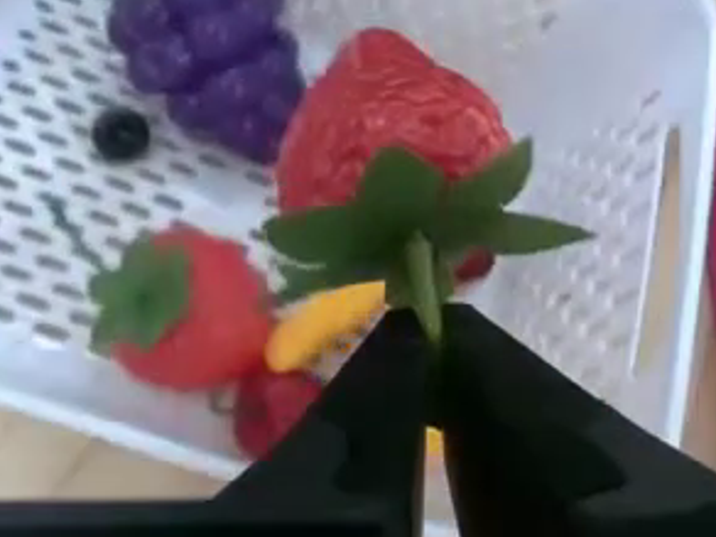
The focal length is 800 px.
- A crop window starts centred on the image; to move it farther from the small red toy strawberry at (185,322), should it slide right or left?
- right
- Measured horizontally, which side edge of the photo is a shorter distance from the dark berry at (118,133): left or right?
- left
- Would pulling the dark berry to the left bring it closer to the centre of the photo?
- no
